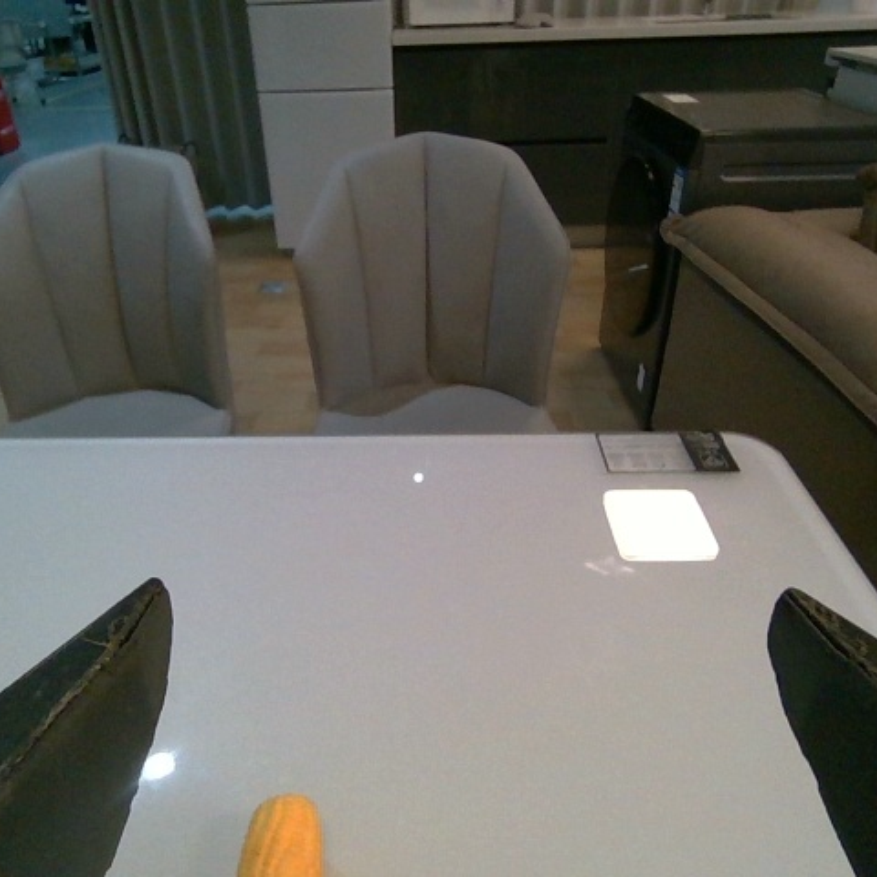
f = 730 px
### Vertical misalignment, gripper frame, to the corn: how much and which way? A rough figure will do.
In the gripper's frame, the corn sits relative to its pointing line, up or down, at 30 cm down.

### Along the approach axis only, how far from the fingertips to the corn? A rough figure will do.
Along the gripper's pointing direction, the corn lies ahead of the fingertips by 15 cm.

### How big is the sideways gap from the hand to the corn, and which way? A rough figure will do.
Compared with the fingertips, the corn sits off to the side by 7 cm left.

